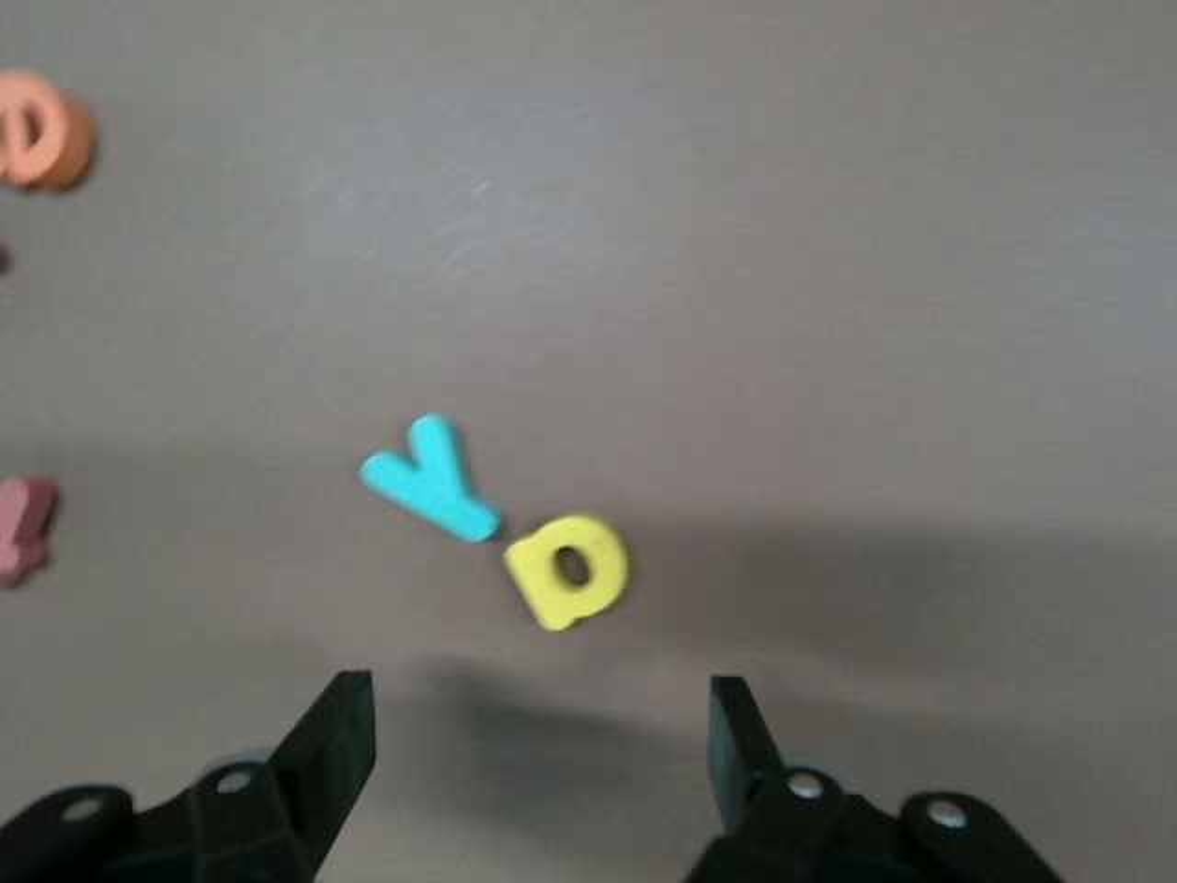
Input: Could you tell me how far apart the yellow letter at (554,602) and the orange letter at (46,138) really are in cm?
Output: 16.9 centimeters.
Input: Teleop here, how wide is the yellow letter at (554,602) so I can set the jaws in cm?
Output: 2.7 centimeters.
